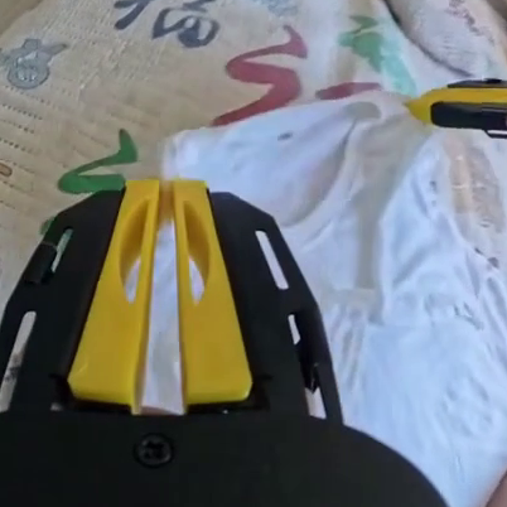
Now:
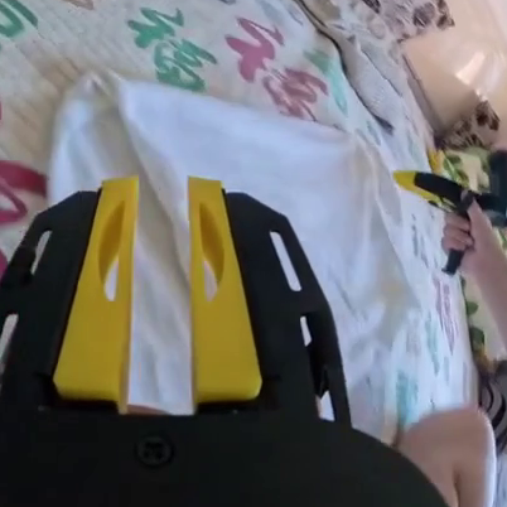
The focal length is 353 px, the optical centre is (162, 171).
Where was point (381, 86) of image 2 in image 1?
[444, 22]
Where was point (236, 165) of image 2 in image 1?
hidden
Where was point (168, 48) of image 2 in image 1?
hidden
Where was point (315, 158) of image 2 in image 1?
[385, 244]
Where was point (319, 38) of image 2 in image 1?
out of view
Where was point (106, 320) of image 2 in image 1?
moved
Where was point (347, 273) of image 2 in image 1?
[434, 383]
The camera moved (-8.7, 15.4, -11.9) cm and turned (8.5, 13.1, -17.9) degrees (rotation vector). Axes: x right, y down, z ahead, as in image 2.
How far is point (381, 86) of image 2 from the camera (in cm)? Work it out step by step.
In image 1: (444, 22)
Lens distortion: too large to triangulate
Depth by eye ≈ 64.1 cm
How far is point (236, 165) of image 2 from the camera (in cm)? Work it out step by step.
In image 1: hidden, so can't triangulate
Depth by eye ≈ 28.3 cm
